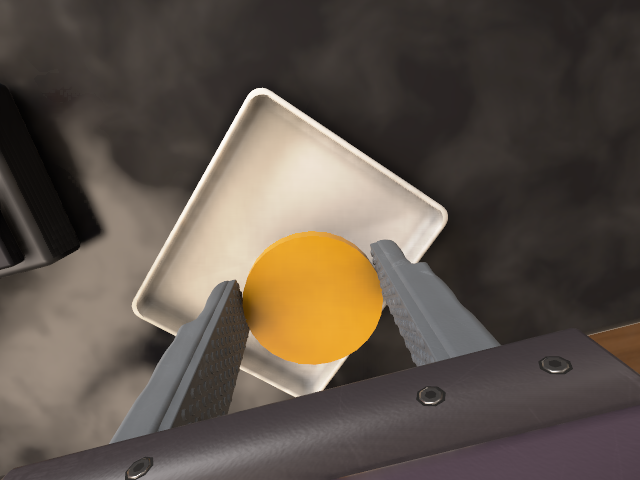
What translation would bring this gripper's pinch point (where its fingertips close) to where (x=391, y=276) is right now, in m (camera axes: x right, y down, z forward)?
(0.031, -0.008, -0.045)

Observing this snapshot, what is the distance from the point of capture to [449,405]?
0.202ft

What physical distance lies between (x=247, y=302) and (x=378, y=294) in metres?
0.06

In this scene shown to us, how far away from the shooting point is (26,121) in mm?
201

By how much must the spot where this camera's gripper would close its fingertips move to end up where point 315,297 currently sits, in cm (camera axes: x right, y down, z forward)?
(0.3, 0.5, -0.7)

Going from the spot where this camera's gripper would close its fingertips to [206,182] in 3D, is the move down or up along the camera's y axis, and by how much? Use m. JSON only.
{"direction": "up", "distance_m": 0.050}

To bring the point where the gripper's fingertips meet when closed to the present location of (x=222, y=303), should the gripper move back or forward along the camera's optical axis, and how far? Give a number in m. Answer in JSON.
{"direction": "back", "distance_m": 0.027}

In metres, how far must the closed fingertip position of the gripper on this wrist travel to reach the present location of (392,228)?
0.07

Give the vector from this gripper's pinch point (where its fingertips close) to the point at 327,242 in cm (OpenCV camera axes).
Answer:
(0.8, -2.0, -1.4)

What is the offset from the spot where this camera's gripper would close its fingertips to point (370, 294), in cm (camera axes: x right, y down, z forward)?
(2.8, 0.4, -0.6)

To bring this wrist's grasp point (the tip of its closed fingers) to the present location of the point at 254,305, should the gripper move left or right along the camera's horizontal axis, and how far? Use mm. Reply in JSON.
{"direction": "left", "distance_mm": 25}

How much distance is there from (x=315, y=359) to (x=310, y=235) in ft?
0.20

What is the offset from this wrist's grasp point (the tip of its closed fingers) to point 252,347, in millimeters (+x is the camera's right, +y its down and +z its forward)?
(-36, 45, 55)

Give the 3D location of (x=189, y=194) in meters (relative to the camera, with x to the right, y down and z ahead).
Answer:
(-0.072, -0.025, 0.215)

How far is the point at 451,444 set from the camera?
55 mm

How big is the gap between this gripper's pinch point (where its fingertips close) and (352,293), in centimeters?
2.1

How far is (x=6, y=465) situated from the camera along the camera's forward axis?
0.26 metres

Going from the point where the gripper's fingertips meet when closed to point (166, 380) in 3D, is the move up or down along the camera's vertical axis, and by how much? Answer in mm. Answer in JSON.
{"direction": "down", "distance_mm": 19}

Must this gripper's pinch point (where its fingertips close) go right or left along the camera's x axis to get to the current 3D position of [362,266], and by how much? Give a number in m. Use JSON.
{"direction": "right", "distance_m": 0.024}

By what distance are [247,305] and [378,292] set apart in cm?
6.0
